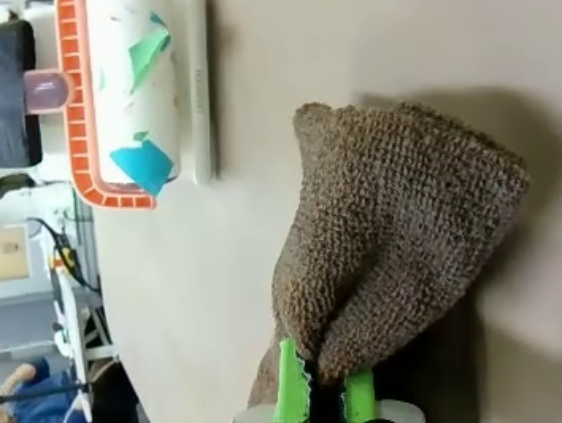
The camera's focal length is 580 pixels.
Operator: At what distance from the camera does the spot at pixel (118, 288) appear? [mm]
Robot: 636 mm
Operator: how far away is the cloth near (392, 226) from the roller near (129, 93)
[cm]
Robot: 17.3 cm
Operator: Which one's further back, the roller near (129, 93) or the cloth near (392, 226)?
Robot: The roller
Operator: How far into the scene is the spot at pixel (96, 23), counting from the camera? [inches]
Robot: 9.9 in
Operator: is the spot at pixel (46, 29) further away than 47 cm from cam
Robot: Nope
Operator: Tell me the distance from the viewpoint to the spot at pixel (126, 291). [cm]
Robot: 59.6 cm
